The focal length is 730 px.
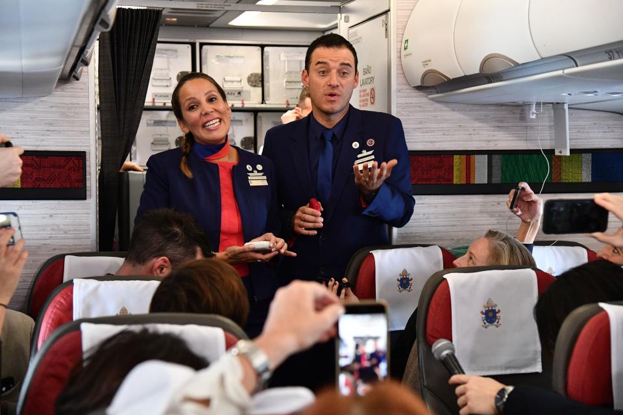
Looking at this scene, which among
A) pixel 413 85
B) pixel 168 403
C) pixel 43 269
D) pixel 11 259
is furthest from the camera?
pixel 413 85

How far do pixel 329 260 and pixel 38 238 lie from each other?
195 centimetres

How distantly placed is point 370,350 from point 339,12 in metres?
4.58

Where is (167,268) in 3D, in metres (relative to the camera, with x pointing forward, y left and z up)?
(2.81, 0.55, -0.23)

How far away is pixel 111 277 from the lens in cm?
260

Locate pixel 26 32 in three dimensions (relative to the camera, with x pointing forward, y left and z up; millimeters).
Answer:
(2730, 1058, 652)

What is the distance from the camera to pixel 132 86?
5207mm

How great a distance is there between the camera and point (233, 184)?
3.57 metres

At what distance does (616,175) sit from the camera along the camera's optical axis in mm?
5496

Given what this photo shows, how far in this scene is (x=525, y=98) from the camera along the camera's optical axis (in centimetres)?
480

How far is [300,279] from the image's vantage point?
163 inches

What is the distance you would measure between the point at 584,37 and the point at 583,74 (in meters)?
0.34

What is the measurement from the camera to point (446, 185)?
5262 millimetres

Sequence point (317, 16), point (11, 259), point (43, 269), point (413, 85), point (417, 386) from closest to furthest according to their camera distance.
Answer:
point (11, 259) → point (417, 386) → point (43, 269) → point (413, 85) → point (317, 16)

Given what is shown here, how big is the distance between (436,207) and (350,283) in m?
1.49

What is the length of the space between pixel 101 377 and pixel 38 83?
2.95m

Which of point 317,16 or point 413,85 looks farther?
point 317,16

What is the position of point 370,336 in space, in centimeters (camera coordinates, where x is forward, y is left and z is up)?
(156, -12, -27)

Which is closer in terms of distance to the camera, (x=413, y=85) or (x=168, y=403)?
(x=168, y=403)

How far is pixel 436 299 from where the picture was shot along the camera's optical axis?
2.90 metres

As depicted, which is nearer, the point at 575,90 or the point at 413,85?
the point at 575,90

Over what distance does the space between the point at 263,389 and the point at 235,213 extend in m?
1.81

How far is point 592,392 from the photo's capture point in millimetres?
1948
